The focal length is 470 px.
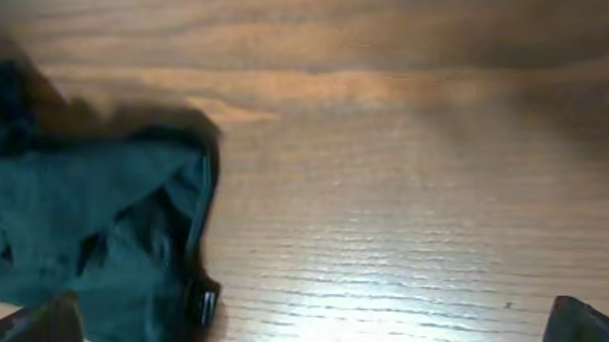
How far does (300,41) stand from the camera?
0.741 feet

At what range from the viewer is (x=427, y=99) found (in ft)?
0.660

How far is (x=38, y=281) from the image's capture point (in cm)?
27.9

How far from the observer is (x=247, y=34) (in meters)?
0.238

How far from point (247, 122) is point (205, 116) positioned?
2.6 centimetres

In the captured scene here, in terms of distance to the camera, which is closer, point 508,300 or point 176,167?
point 508,300

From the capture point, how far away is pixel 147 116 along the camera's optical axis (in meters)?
0.261

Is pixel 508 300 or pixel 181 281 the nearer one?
pixel 508 300

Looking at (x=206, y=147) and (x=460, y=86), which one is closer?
(x=460, y=86)

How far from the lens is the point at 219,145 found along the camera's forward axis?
9.52 inches

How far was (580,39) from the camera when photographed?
17.8 cm

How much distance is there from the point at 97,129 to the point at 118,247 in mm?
72

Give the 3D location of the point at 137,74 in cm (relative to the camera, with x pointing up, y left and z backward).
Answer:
(5.4, 9.4, -26.5)

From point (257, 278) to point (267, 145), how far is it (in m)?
0.065

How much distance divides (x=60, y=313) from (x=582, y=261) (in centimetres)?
17.5

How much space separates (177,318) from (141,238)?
1.75 inches

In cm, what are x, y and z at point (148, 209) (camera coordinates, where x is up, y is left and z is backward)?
(-2.0, 8.1, -24.5)

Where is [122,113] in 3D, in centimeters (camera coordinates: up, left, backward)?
(3.3, 10.3, -26.8)

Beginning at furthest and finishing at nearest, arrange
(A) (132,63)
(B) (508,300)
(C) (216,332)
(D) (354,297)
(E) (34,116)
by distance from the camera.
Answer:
(E) (34,116), (A) (132,63), (C) (216,332), (D) (354,297), (B) (508,300)

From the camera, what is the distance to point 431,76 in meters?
0.201

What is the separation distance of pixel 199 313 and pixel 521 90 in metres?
0.183

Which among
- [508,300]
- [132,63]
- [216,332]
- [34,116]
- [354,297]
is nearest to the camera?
[508,300]

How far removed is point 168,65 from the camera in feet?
0.841
